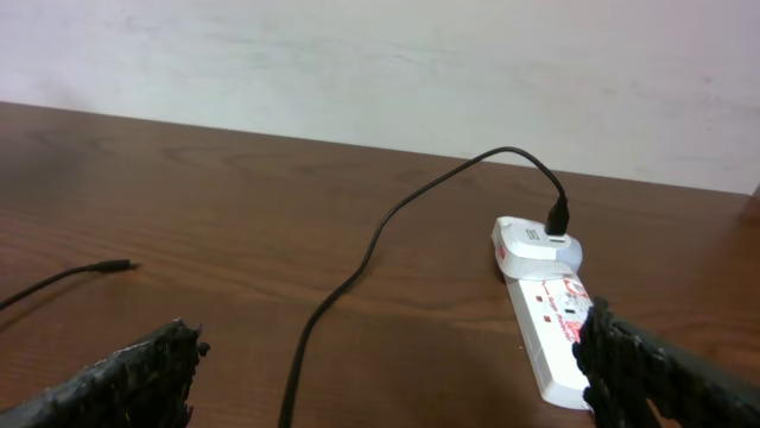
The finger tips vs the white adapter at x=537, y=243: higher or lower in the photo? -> lower
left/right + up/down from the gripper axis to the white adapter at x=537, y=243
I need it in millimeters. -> right 136 mm, down 90 mm
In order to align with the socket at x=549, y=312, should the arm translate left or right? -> right
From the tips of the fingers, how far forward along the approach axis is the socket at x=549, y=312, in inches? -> 6.8 in
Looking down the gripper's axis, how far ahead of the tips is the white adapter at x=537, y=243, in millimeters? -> 218 mm
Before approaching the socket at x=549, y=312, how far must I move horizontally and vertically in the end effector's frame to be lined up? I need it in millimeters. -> right 135 mm, down 127 mm
